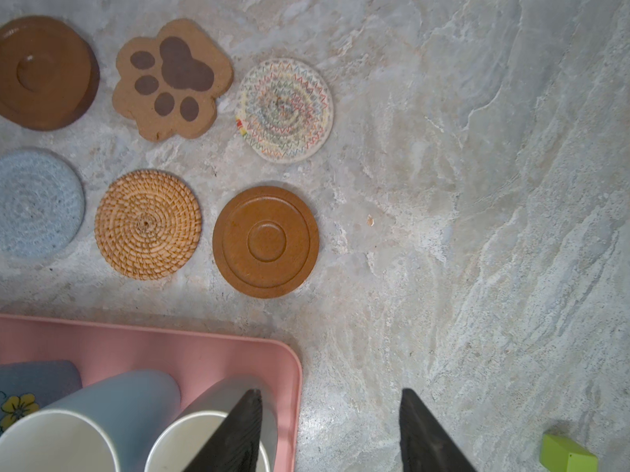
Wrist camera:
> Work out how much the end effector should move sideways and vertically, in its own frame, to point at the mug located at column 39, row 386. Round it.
It's 24cm to the left and 11cm down.
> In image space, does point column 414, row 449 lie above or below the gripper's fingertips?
Point column 414, row 449 appears below the gripper's fingertips in the image.
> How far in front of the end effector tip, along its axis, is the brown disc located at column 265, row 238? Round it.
19cm or so.
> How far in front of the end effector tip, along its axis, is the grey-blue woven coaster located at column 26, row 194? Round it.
21cm or so.
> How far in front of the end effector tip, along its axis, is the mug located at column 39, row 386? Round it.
9cm or so.
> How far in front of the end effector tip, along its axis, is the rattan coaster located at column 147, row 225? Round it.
20cm or so.
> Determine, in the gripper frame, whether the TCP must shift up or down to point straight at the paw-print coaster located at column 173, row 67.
It's up in the gripper's frame.
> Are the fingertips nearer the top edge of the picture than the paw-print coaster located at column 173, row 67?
No.
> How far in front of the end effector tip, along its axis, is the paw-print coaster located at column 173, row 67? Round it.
28cm or so.
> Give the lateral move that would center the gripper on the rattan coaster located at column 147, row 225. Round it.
18cm to the left, more or less.
